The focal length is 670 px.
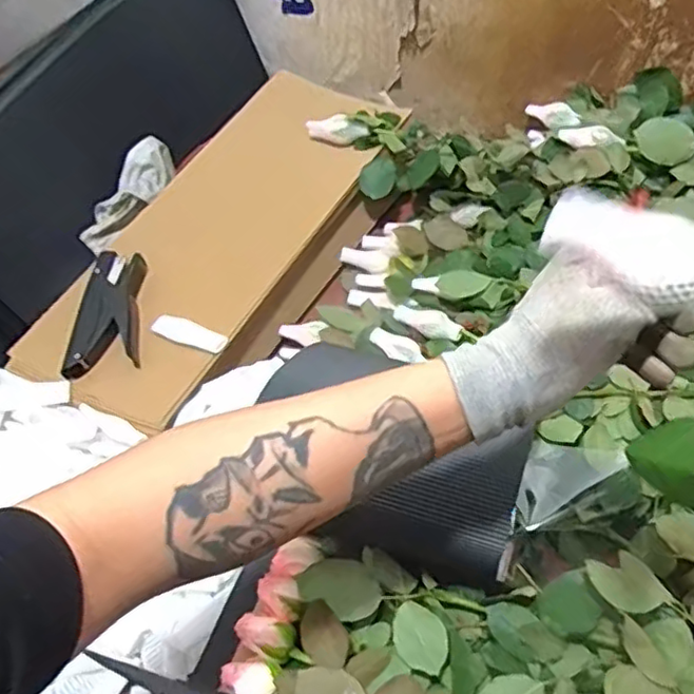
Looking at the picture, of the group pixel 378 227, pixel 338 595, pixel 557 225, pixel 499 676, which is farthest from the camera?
pixel 378 227

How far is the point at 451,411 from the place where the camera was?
32.8 centimetres

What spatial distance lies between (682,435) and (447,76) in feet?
2.48

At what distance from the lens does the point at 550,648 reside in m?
0.46

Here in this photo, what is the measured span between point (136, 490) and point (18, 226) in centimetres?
73.5

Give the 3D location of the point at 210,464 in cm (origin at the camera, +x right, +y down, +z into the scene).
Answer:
(-6.6, 5.8, 32.8)

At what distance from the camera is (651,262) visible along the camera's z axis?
236mm

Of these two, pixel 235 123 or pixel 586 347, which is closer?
pixel 586 347

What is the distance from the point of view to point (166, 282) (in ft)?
2.49

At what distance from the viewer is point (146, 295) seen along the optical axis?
761 mm

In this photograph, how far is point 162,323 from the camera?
2.406 ft

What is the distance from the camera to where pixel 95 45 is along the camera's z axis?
34.92 inches

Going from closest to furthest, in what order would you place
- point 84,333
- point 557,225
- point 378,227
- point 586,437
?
point 557,225 → point 586,437 → point 84,333 → point 378,227

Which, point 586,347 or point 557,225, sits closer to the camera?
point 557,225

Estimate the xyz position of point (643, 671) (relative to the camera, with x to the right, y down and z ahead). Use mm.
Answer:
(206, 226, 439)

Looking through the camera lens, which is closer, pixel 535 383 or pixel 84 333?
pixel 535 383

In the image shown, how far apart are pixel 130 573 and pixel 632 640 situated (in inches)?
13.40

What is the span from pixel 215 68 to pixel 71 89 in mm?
210

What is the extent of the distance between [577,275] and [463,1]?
0.65 m

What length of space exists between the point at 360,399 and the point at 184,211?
52.2 cm

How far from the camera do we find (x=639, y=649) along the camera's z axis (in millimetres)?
442

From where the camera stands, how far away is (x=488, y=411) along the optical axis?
32.5cm

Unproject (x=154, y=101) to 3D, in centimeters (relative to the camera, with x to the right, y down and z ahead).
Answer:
(-26.4, -33.8, 96.6)
